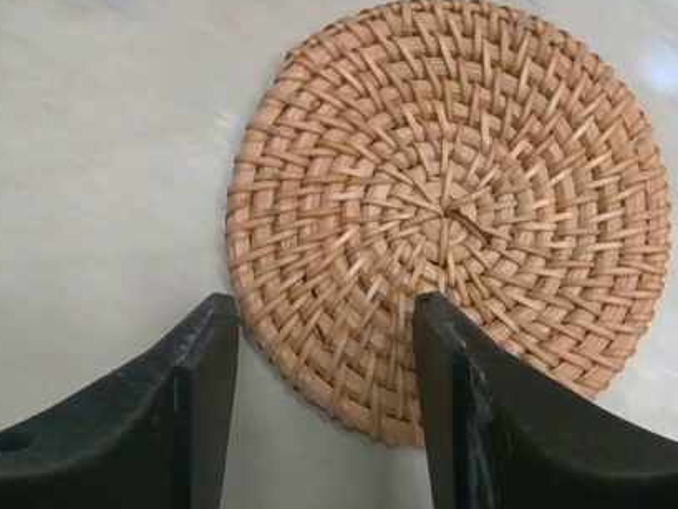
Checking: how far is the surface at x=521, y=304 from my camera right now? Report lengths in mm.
Maybe 155mm.
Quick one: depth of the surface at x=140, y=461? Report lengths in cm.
It's 7cm away.
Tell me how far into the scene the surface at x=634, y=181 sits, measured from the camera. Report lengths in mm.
I'd estimate 157mm.
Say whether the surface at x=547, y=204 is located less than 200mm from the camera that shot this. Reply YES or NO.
YES
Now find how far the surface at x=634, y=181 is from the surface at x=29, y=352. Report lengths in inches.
About 5in, straight-line.
